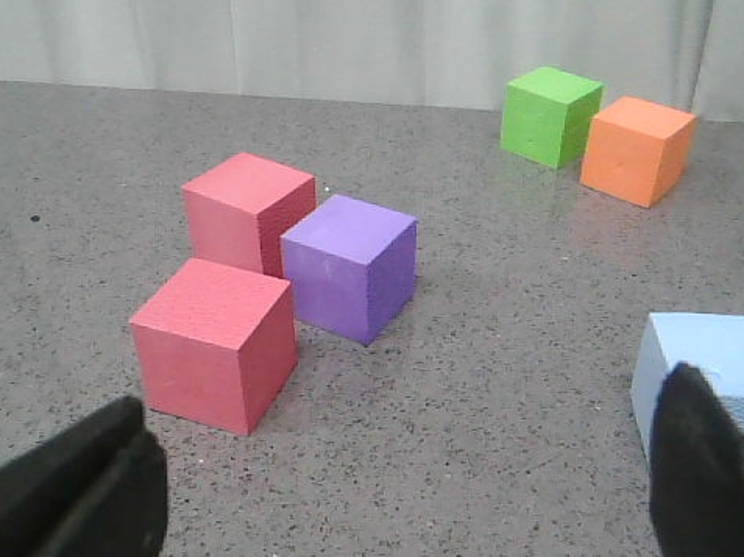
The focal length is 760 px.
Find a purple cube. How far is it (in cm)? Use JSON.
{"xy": [351, 253], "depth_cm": 43.4}
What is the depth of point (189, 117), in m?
0.714
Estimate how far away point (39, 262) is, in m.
0.521
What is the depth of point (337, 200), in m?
0.481
